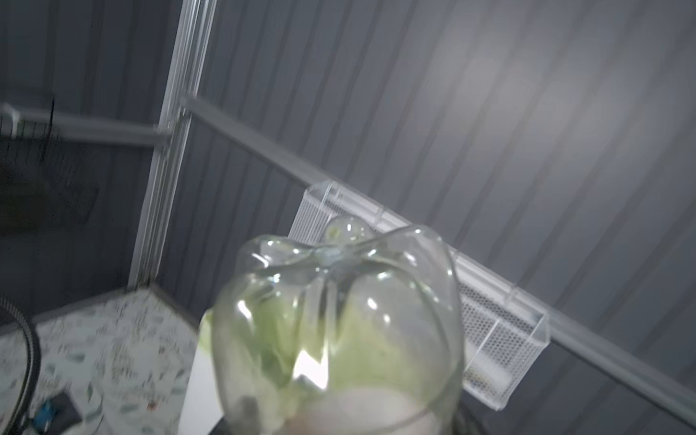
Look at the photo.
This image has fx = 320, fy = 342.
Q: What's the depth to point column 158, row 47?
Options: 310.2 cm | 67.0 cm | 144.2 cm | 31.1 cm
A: 67.0 cm
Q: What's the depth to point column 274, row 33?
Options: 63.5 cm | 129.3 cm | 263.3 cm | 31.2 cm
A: 63.5 cm
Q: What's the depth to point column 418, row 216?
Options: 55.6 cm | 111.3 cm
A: 55.6 cm
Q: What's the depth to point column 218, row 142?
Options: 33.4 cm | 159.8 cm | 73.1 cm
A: 73.1 cm
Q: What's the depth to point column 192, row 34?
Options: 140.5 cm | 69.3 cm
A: 69.3 cm
